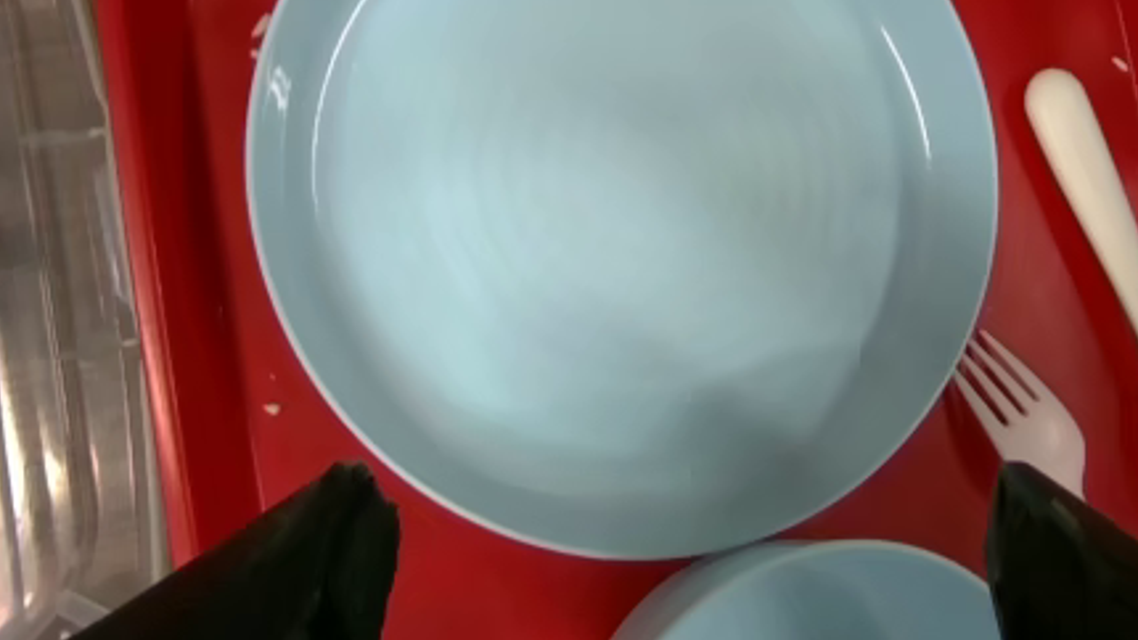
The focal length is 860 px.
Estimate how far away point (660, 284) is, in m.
0.219
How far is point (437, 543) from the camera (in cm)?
19.7
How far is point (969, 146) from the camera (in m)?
0.236
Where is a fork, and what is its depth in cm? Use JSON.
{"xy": [1028, 424], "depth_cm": 24.0}
